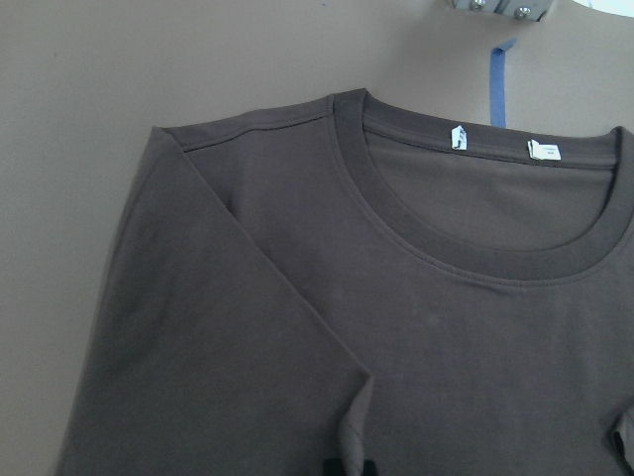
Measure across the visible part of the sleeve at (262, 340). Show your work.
Real size ~ 13.5 cm
Opposite edges: (100, 299), (364, 367)
Size in pixels = sqrt((364 - 100)**2 + (367 - 299)**2) = 273 px
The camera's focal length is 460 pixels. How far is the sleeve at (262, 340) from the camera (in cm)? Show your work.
Depth = focal length * real size / size in pixels = 460 * 13.5 / 273 = 22.7 cm
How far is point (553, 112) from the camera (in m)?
0.301
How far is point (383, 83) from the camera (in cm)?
29.6
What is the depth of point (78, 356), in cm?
21.9
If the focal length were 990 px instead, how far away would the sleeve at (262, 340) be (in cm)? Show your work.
Depth = focal length * real size / size in pixels = 990 * 13.5 / 273 = 49.0 cm
